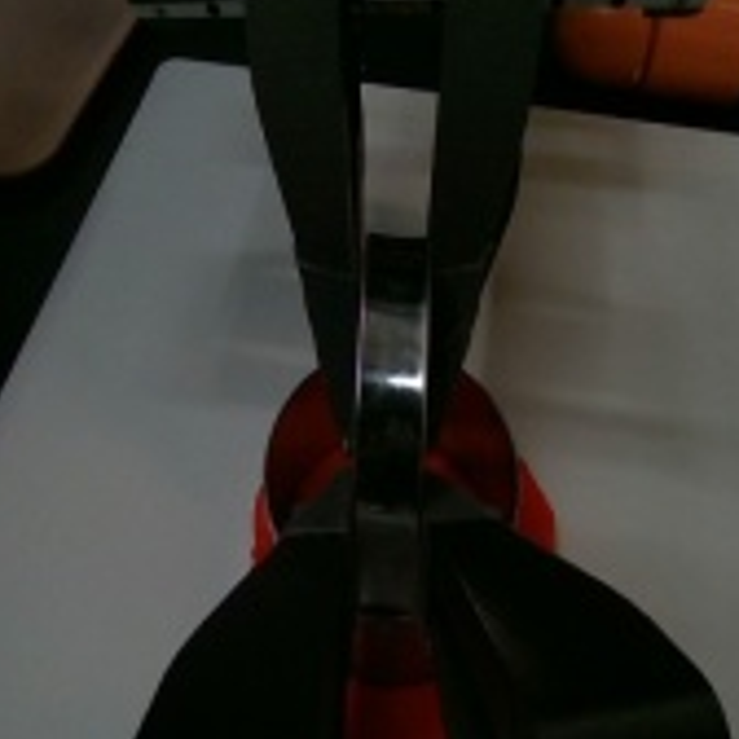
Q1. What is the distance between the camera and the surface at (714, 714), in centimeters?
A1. 7.1 cm or so.

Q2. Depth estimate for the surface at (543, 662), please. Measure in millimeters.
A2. Depth: 83 mm.

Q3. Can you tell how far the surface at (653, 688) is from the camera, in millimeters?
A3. Its depth is about 75 mm.

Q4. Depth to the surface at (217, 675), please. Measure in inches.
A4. Close to 3.3 in.

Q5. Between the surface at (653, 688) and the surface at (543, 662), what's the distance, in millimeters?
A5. Straight line: 13 mm.

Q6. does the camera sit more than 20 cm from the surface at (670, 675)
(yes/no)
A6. no

